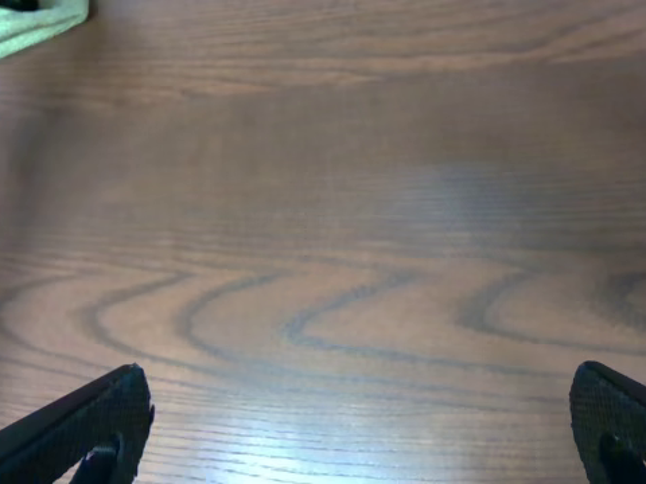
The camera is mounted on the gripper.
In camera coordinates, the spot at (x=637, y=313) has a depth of 11.0 inches.
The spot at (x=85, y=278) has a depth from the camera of 16.3 inches.
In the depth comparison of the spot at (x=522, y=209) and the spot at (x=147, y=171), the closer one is the spot at (x=522, y=209).
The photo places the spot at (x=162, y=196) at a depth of 16.4 inches.
